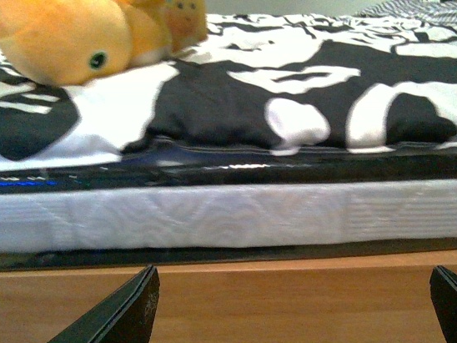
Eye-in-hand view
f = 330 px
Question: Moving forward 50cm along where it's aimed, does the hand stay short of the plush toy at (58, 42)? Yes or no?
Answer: No

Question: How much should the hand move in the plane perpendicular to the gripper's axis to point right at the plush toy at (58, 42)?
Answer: Left: 18.2cm, up: 4.9cm

